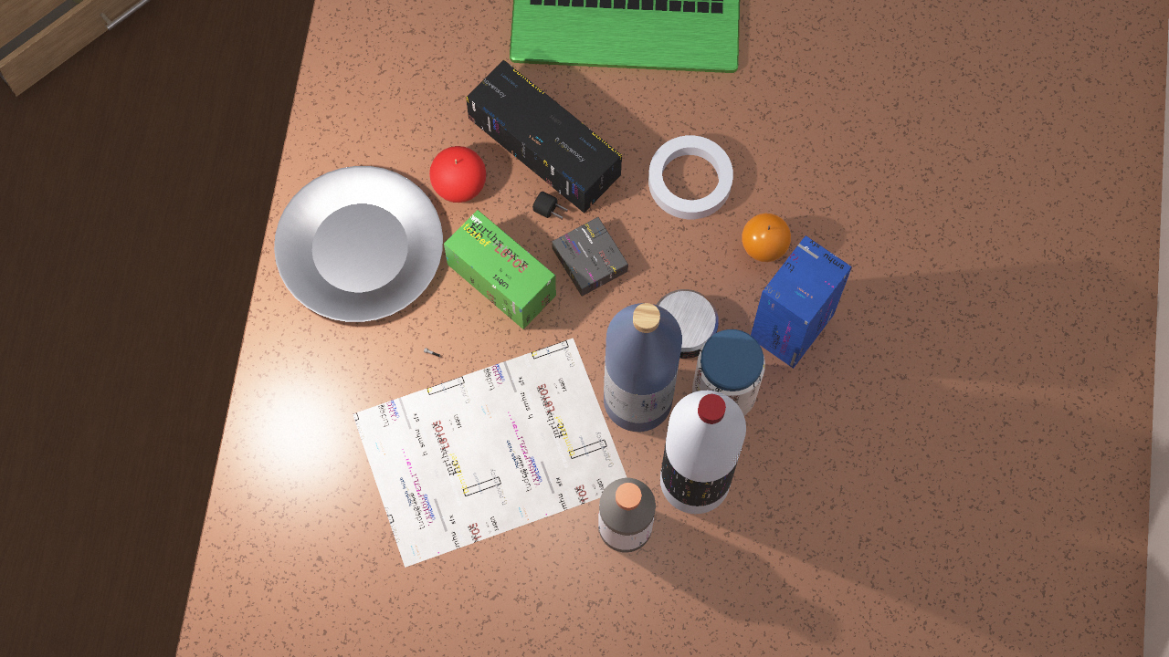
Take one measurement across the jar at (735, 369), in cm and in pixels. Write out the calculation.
Physical size ≈ 8.1 cm
Endpoints: (698, 353), (760, 380)
Size in pixels = √((760 - 698)² + (380 - 353)²) = 68 px
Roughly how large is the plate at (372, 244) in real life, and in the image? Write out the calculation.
Physical size ≈ 21.7 cm
Endpoints: (275, 244), (442, 244)
Size in pixels = 442 - 275 = 167 px
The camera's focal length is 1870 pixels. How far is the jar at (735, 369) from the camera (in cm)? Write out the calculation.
Distance from the camera = focal length × physical size / size in pixels = 1870 × 8.1 / 68 = 222.8 cm
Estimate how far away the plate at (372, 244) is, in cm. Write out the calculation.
Distance from the camera = focal length × physical size / size in pixels = 1870 × 21.7 / 167 = 243.0 cm
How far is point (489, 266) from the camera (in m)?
2.35
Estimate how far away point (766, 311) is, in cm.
228.6
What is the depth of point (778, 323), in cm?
229.3
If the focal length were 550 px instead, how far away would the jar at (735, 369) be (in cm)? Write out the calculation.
Distance from the camera = focal length × physical size / size in pixels = 550 × 8.1 / 68 = 65.5 cm
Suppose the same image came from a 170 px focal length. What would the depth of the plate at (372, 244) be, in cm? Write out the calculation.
Distance from the camera = focal length × physical size / size in pixels = 170 × 21.7 / 167 = 22.1 cm
